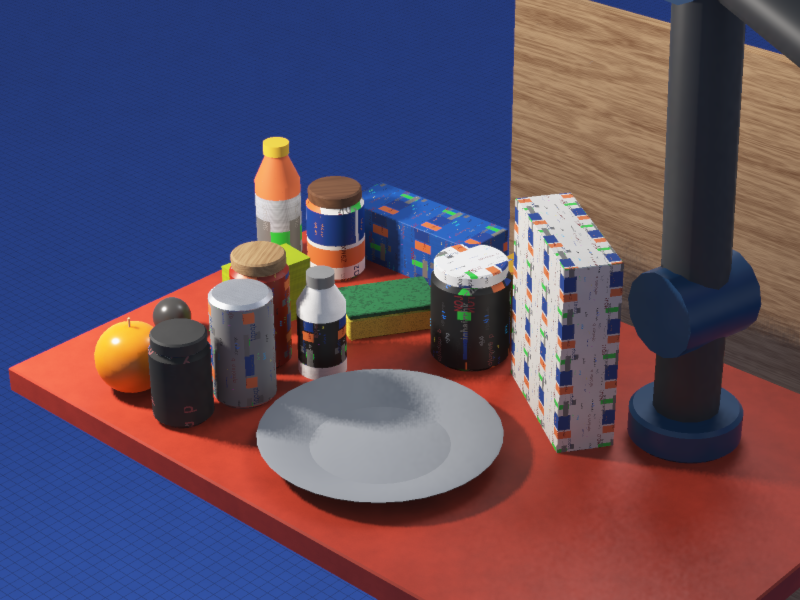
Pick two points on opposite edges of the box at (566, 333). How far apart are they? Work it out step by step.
Physical size ≈ 26.1 cm
Endpoints: (563, 451), (570, 193)
Size in pixels = √((570 − 563)² + (451 − 193)²) = 258 px
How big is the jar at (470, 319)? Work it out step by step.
Physical size ≈ 13.6 cm
Endpoints: (470, 371), (471, 244)
Size in pixels = √((471 − 470)² + (371 − 244)²) = 127 px
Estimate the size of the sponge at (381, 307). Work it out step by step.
Physical size ≈ 9.6 cm
Endpoints: (346, 313), (430, 301)
Size in pixels = √((430 − 346)² + (313 − 301)²) = 85 px
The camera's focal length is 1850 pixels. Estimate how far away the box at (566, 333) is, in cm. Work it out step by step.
Distance = focal length × physical size / size in pixels = 1850 × 26.1 / 258 = 187.2 cm
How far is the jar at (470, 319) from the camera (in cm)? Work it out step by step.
Distance = focal length × physical size / size in pixels = 1850 × 13.6 / 127 = 198.1 cm
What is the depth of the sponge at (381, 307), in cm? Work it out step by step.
Distance = focal length × physical size / size in pixels = 1850 × 9.6 / 85 = 208.9 cm
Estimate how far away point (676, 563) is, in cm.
167.7
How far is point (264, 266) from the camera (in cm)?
191.7
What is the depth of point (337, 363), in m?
1.96
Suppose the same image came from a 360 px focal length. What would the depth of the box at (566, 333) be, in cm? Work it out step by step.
Distance = focal length × physical size / size in pixels = 360 × 26.1 / 258 = 36.4 cm
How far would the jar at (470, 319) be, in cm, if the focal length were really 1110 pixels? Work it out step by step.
Distance = focal length × physical size / size in pixels = 1110 × 13.6 / 127 = 118.9 cm
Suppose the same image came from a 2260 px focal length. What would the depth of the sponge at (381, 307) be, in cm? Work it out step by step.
Distance = focal length × physical size / size in pixels = 2260 × 9.6 / 85 = 255.2 cm
